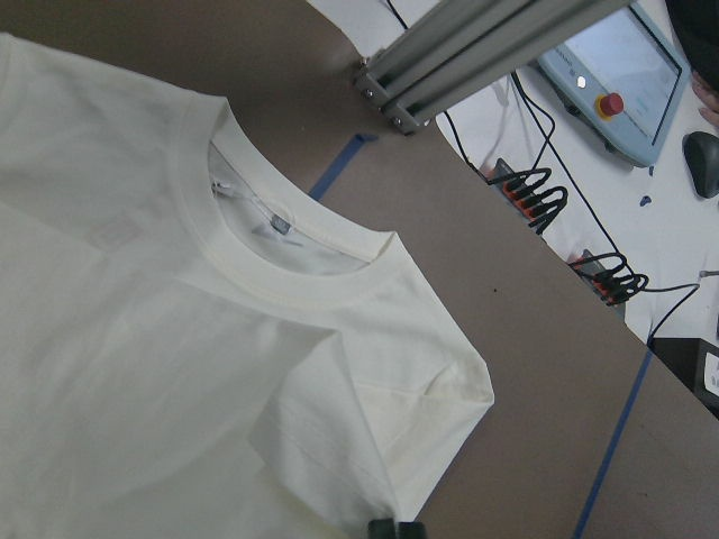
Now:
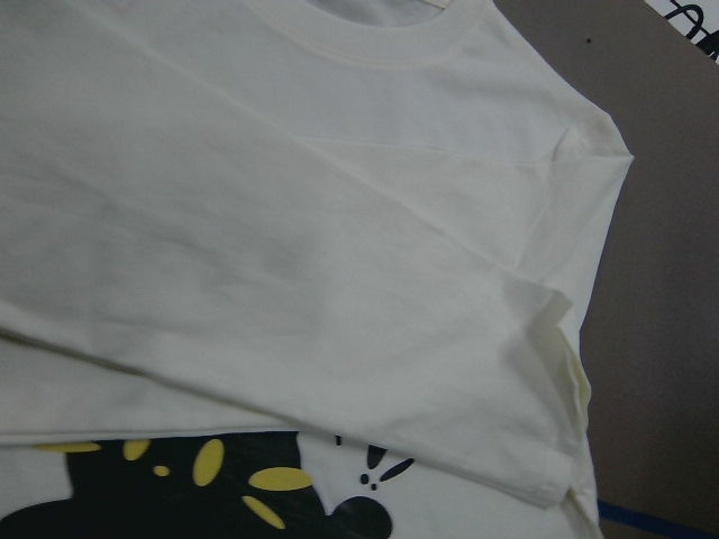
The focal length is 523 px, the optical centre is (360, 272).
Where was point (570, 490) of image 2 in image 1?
out of view
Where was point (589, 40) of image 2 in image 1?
[495, 290]
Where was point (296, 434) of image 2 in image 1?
out of view
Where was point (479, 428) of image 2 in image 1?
out of view
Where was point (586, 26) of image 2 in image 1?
[492, 281]
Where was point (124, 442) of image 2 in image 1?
out of view
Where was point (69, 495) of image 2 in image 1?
out of view
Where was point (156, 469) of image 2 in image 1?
out of view
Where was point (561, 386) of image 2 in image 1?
out of view
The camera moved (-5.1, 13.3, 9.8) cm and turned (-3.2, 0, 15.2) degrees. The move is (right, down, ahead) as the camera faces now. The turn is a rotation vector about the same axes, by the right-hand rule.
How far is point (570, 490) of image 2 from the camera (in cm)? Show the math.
In image 1: out of view, so can't triangulate
Depth ≈ 30.1 cm
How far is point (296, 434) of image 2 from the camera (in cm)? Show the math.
In image 1: out of view, so can't triangulate
Depth ≈ 24.3 cm
